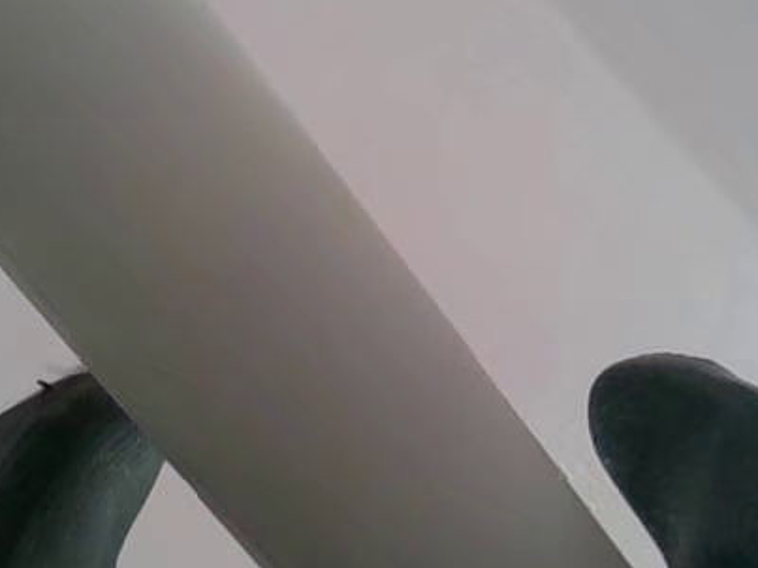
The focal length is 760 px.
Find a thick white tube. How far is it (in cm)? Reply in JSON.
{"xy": [10, 19], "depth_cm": 6.5}
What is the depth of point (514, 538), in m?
0.072
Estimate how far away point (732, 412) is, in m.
0.081
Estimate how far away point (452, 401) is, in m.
0.077
